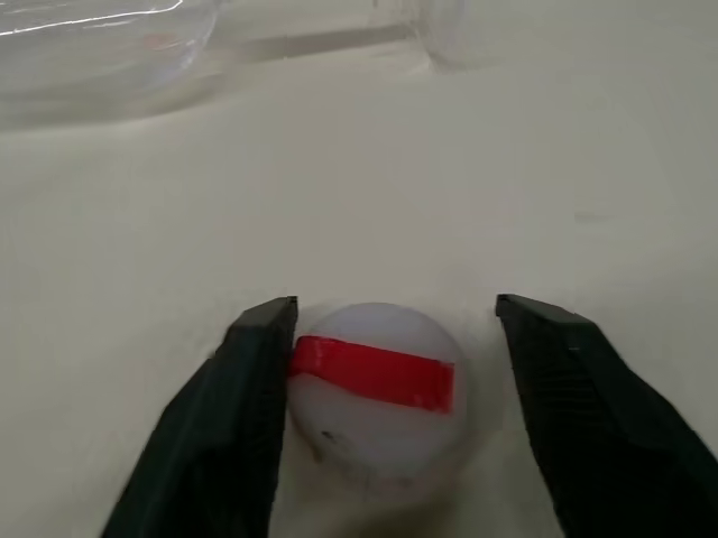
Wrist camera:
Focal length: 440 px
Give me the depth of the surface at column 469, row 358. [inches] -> 3.9 in.
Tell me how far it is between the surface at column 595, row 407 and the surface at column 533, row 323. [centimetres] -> I'd say 2.0 cm.
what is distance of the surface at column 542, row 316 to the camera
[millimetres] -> Its depth is about 80 mm.
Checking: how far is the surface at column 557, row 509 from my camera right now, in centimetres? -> I'd estimate 7.1 cm.
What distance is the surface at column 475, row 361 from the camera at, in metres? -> 0.097 m.
